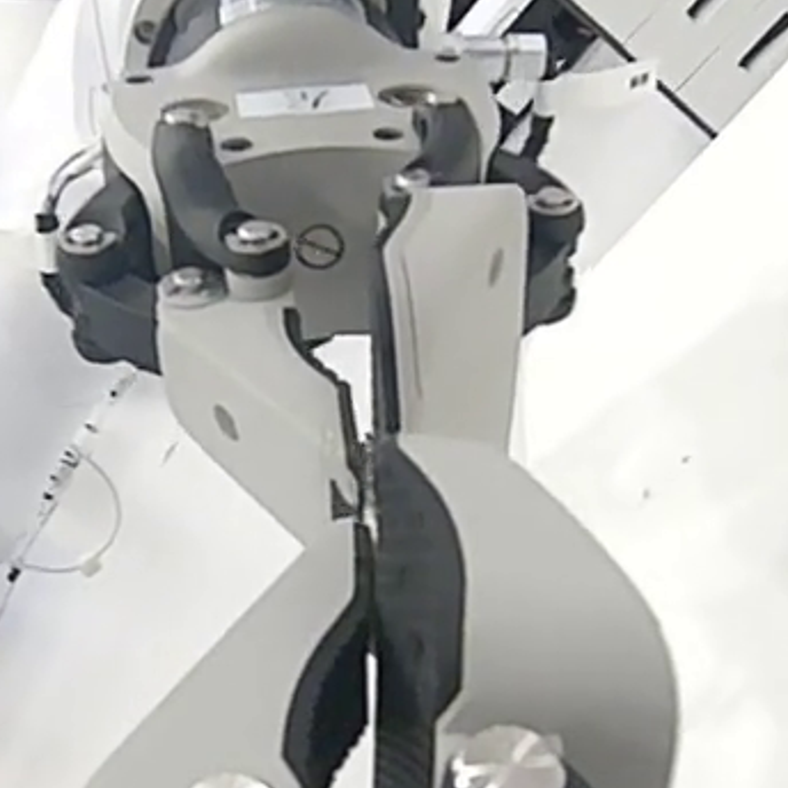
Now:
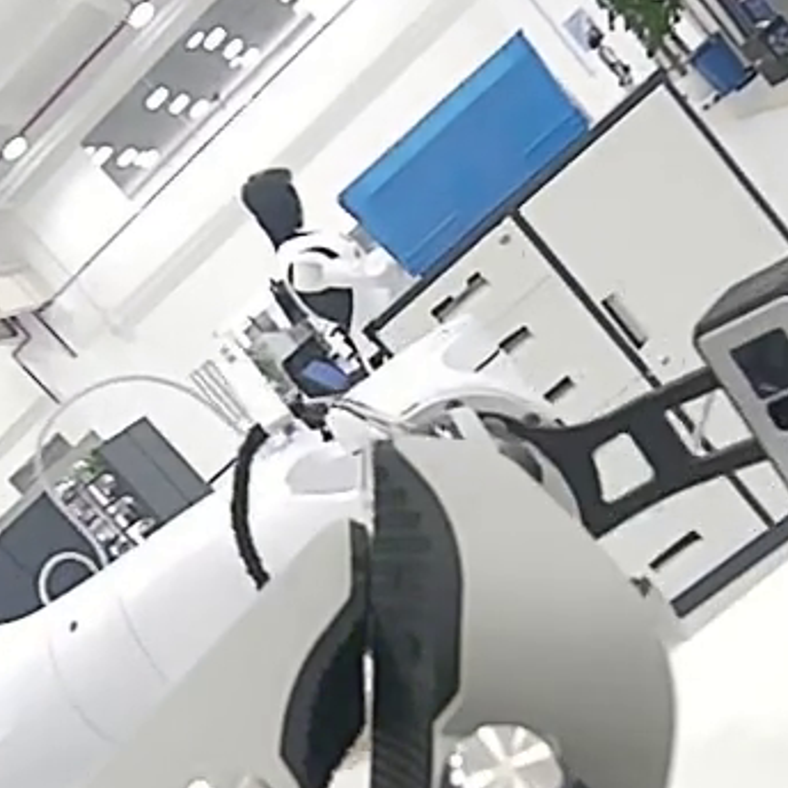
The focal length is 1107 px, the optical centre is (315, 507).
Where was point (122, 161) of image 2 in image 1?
out of view
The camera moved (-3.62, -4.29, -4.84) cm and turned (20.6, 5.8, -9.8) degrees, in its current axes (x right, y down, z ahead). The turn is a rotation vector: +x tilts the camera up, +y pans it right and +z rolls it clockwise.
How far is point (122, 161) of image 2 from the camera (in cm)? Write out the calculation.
In image 1: out of view, so can't triangulate
Depth by eye ~ 596.9 cm
